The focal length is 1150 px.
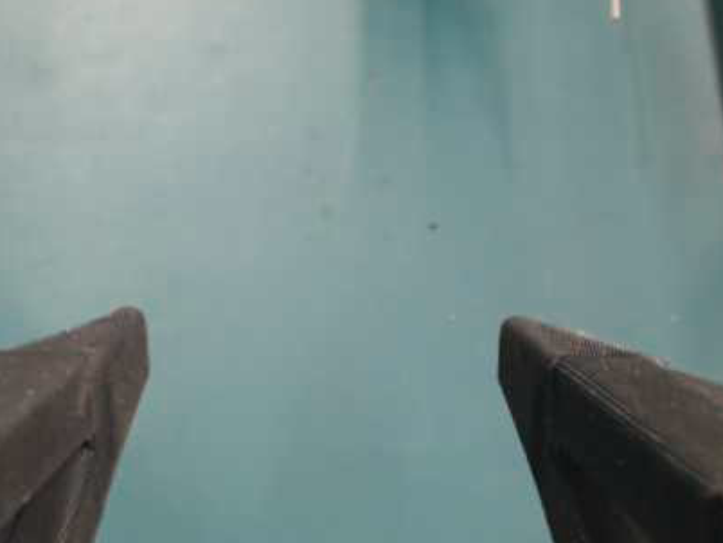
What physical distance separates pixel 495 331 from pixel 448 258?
23 millimetres

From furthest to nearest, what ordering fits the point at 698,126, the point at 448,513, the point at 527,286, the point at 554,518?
1. the point at 698,126
2. the point at 527,286
3. the point at 448,513
4. the point at 554,518

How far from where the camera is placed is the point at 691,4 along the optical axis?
32.6cm

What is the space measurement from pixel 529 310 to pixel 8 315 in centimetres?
12.0

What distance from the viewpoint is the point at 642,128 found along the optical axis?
300 mm

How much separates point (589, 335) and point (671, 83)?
8.4cm

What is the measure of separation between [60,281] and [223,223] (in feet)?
0.136

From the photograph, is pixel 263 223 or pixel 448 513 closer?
pixel 448 513

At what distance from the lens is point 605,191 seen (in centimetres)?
28.7

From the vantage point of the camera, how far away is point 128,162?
0.943 ft

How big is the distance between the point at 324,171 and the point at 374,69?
1.50 inches

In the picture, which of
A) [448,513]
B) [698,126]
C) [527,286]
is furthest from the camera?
[698,126]

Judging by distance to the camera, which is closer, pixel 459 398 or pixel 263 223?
pixel 459 398

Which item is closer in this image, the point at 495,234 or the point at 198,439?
the point at 198,439

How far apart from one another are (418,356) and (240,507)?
53 mm

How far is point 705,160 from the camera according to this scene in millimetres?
294

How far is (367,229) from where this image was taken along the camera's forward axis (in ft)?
0.913

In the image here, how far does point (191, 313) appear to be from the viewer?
0.262m

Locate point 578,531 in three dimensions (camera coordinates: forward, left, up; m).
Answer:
(0.136, -0.026, -0.031)

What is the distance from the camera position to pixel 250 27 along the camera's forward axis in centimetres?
31.6

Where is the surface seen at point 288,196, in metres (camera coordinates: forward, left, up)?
(0.283, 0.018, 0.018)

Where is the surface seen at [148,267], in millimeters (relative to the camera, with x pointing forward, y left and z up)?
(269, 50, 1)

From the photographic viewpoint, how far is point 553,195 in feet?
0.939
